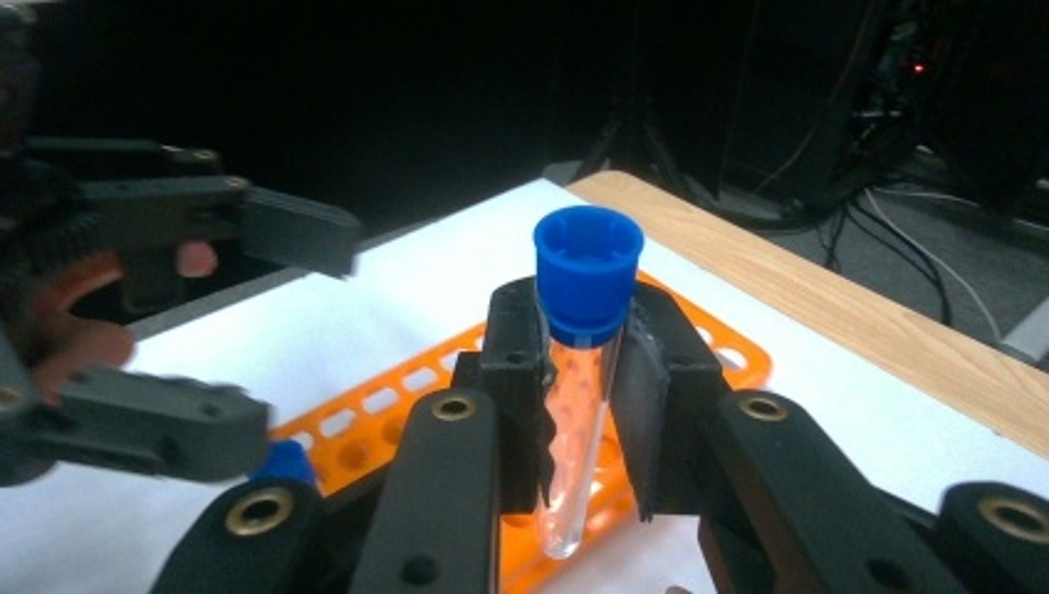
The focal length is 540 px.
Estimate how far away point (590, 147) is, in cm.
155.7
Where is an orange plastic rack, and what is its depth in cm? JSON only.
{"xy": [347, 431], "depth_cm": 25.6}
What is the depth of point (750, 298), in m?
0.387
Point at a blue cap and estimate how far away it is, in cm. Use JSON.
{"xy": [587, 238], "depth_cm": 7.3}
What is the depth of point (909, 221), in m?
1.572
